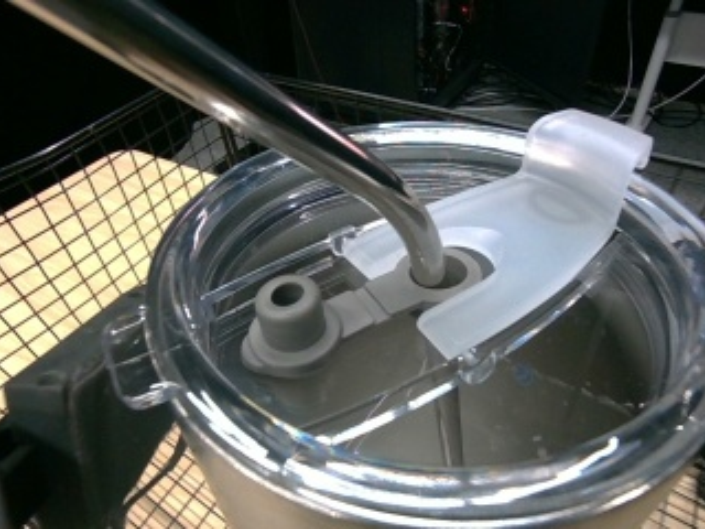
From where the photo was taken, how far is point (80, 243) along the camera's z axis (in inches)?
18.17

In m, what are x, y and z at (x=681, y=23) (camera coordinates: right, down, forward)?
(1.041, -0.763, 1.453)

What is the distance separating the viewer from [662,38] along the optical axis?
1461mm

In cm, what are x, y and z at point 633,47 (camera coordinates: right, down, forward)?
(96.6, -74.6, 159.0)

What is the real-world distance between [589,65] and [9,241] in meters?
1.698

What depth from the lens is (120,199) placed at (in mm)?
506

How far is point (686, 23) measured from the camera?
1446 mm

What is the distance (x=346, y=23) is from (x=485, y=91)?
73.5 centimetres

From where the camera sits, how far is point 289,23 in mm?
1365

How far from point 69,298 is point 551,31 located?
174.1cm

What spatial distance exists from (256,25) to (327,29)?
0.245m

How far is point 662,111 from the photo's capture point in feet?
5.815

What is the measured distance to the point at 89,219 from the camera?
486 millimetres

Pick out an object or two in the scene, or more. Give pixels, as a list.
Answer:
- bent metal straw (272, 104)
- grey rubber plug (289, 316)
- clear lid (437, 320)

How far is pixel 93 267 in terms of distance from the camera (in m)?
0.438
